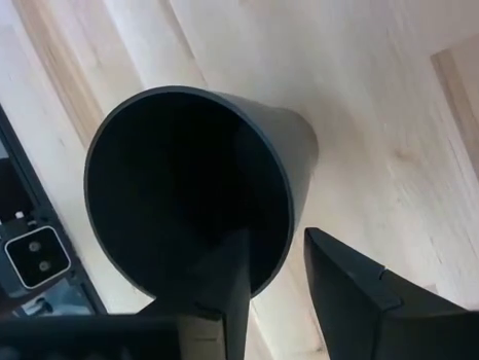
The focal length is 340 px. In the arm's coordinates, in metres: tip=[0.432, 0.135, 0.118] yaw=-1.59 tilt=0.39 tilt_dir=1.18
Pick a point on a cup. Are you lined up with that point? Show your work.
Cup: pixel (188, 185)
Where the gripper would land: (337, 173)
Gap right in the image ≈ -0.071 m
Gap up in the image ≈ 0.001 m
Image right, in the arm's axes = (cos(yaw), sin(yaw)) = (cos(-1.59), sin(-1.59)) = (-0.019, -1.000)
Image up, in the arm's axes = (-sin(yaw), cos(yaw)) = (1.000, -0.019)
Move = gap right × image right + gap up × image up = -0.071 × (-0.019, -1.000) + 0.001 × (1.000, -0.019) = (0.002, 0.071) m
Target = tip + move = (0.432, 0.135) + (0.002, 0.071) = (0.434, 0.206) m
Distance to move = √(0.002² + 0.071²) = 0.071 m
Lined up (within 0.02 m)? 0.071 ≥ 0.02, so no
